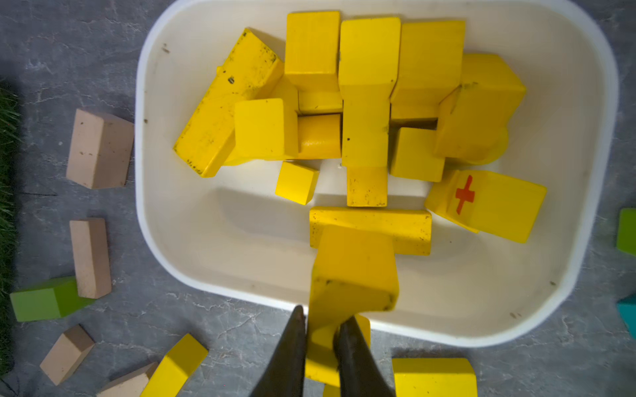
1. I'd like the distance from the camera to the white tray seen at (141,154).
Close to 13.8 cm.
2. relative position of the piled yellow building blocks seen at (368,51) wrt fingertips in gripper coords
The move is 2.4 cm to the right, 9.7 cm up and 6.8 cm forward.
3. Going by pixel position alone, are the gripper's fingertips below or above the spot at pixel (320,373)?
The gripper's fingertips appear above the spot at pixel (320,373) in the image.
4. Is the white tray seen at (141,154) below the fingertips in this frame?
No.
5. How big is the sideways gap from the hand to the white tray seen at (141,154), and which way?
11.1 cm to the left or so.
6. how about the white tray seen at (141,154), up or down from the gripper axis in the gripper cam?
Shift up, then it points at the white tray seen at (141,154).
